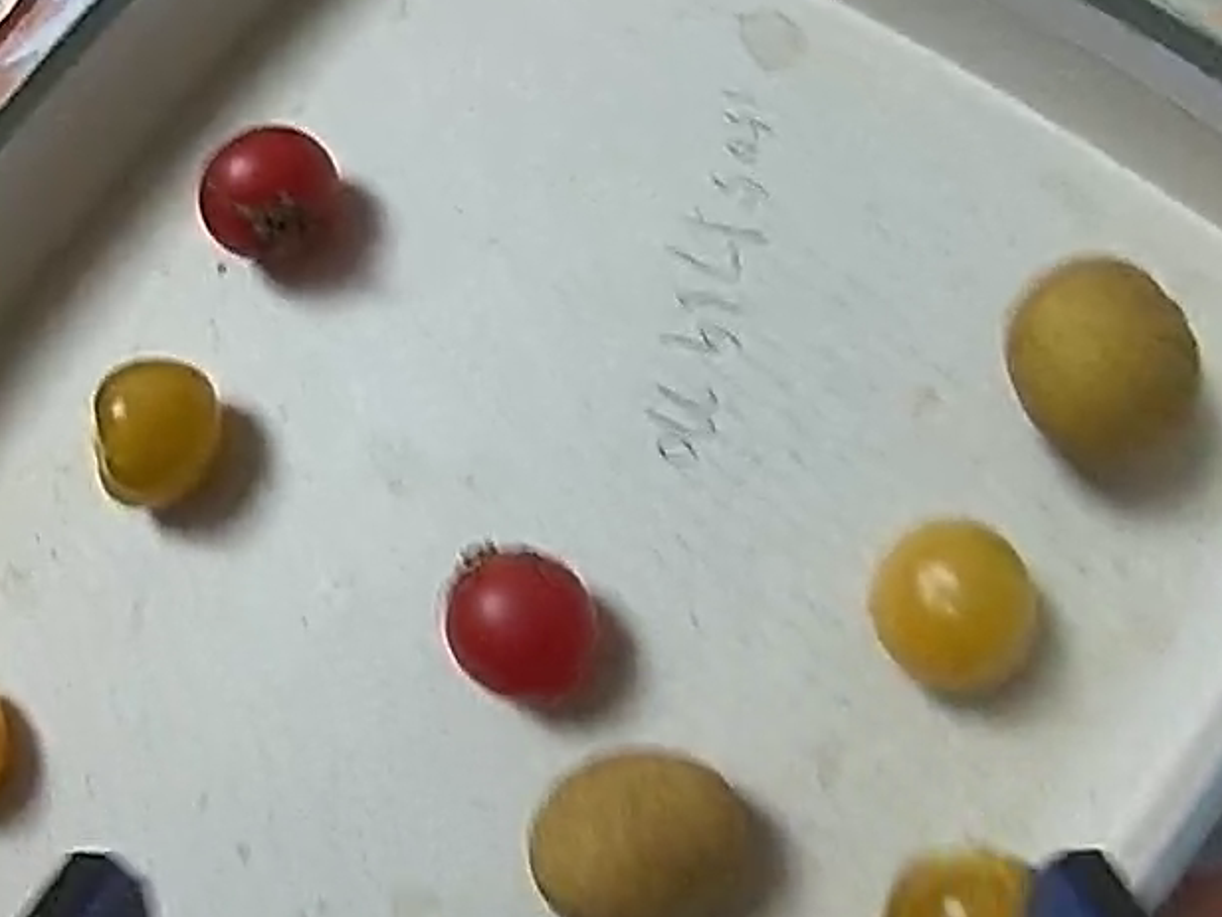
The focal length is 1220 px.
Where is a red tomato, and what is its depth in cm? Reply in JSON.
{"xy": [266, 195], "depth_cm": 18.0}
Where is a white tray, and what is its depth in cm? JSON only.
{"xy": [638, 62], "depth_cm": 19.3}
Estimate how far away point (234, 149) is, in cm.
18.1
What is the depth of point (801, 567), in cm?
16.7
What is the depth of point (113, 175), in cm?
21.0
